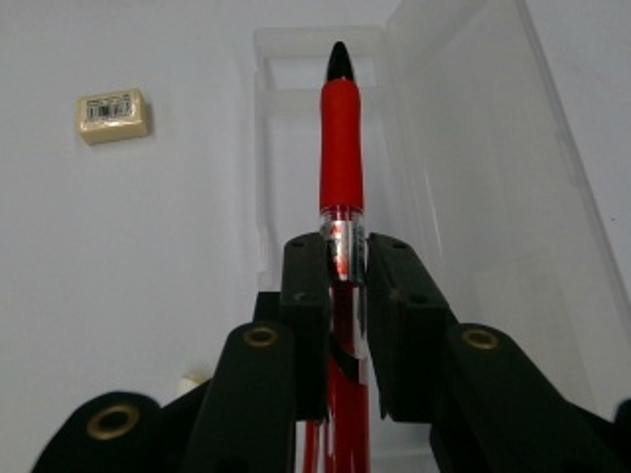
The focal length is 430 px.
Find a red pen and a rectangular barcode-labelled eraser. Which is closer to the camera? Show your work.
Red pen: pixel (340, 233), depth: about 9.9 cm
Rectangular barcode-labelled eraser: pixel (111, 113), depth: about 21.9 cm
Depths: 9.9 < 21.9
Closer to the camera: red pen
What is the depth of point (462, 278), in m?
0.20
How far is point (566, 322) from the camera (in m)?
0.13
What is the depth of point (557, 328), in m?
0.13
